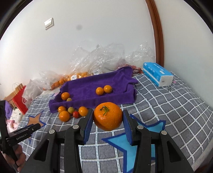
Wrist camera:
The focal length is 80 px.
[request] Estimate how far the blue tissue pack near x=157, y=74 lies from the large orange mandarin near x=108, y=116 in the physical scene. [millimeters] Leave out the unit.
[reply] 295
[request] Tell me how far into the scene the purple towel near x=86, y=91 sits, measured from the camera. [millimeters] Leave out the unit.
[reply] 375
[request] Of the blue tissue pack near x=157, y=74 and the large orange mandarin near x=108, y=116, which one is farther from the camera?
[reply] blue tissue pack
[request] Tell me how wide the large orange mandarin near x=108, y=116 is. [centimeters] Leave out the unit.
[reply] 3.8
